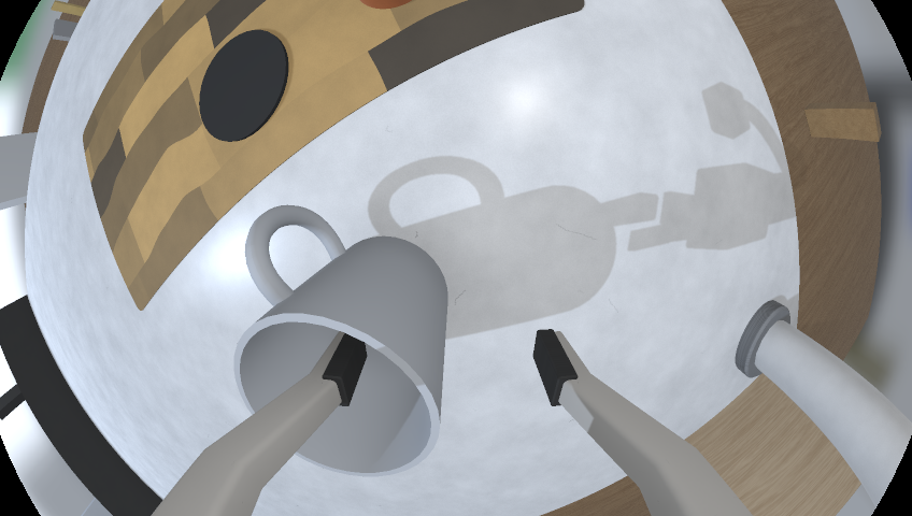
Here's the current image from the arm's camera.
the move, not forward, that aims the claw at the coaster @ 243,85?
Answer:
14.4cm left, 13.2cm up
If I want the fingers aimed exactly at the mug @ 369,309, how do I shift them without going forward?
Answer:
2.6cm left, 2.1cm up
Could you work out how far sideways the hand needs to shift to line up with the surface at 524,344?
Answer:
5.3cm right
Distance the end effector must still advance to draw even with the coaster @ 243,85?
Answer:
approx. 9.0cm
From where this photo was taken, how far away is the surface at 686,74?
Answer:
approx. 15.2cm
